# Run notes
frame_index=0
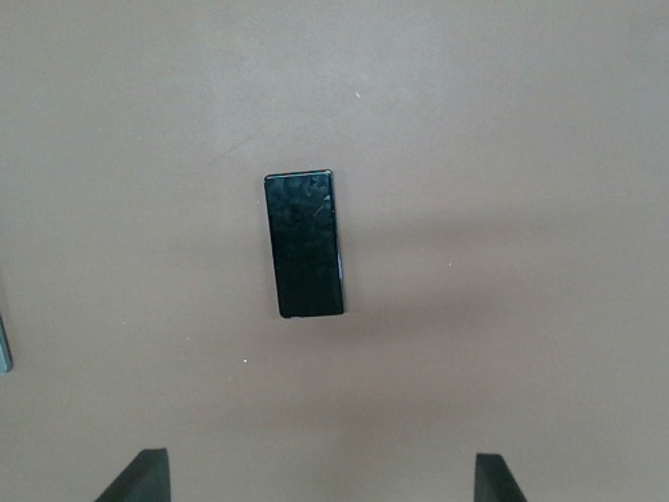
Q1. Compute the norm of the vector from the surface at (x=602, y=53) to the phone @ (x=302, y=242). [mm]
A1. 362 mm.

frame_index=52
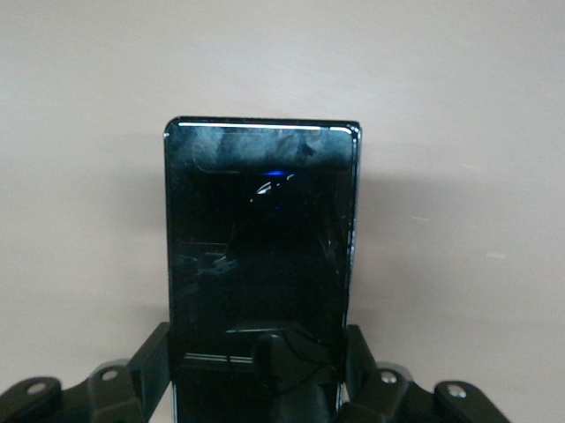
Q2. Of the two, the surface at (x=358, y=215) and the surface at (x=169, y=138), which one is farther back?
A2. The surface at (x=358, y=215).

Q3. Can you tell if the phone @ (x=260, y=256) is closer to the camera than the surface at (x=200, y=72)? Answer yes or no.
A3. Yes.

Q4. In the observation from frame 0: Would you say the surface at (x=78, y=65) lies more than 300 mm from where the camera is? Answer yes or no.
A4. Yes.

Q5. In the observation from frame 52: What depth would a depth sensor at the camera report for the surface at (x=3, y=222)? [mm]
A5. 180 mm.

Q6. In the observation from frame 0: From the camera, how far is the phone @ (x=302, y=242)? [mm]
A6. 565 mm.

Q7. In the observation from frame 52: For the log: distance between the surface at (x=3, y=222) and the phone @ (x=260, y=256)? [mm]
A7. 149 mm.

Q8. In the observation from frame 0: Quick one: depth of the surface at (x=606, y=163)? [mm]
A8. 535 mm.

